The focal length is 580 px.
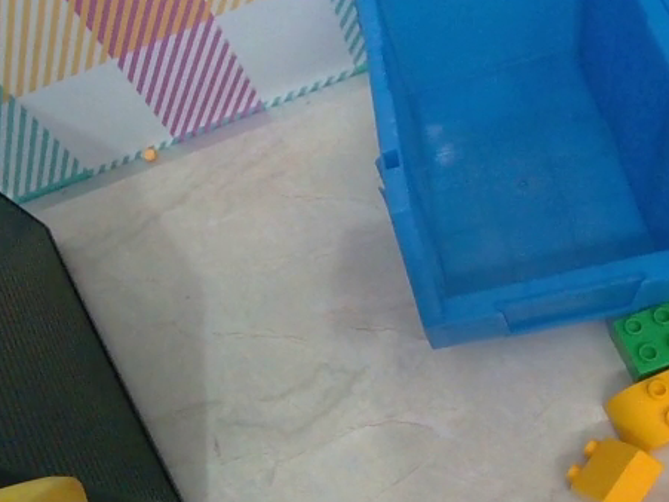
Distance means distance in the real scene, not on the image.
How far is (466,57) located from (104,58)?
27.9 cm

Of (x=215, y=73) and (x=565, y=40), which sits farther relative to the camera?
(x=215, y=73)

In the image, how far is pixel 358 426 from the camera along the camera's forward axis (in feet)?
1.115

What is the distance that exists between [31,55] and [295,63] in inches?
7.89

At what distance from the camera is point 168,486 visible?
1.095 ft

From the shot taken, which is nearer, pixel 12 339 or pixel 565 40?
pixel 12 339

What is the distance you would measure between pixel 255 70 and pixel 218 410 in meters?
0.284

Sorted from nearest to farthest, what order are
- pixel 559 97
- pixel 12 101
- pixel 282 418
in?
pixel 282 418 → pixel 559 97 → pixel 12 101

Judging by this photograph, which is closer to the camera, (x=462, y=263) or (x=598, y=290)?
(x=598, y=290)

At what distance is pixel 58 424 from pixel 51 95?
311mm

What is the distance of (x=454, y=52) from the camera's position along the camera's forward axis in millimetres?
426

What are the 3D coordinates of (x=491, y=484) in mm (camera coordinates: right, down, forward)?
(84, 125, 299)

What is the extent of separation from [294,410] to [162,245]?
184 millimetres

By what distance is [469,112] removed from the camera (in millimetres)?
430

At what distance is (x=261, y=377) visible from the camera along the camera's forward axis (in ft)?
1.238

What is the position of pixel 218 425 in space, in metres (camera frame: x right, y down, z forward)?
(-0.073, 0.111, 0.369)

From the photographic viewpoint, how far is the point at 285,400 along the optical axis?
0.364 metres

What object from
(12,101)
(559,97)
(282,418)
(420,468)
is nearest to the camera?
(420,468)

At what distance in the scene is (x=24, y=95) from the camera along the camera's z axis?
48.7 cm

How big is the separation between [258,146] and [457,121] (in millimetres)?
164

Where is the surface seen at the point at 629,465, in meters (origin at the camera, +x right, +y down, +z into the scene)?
(0.137, 0.099, 0.255)

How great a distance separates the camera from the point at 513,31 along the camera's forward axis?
41.3 centimetres

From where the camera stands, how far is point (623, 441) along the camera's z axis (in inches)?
10.58
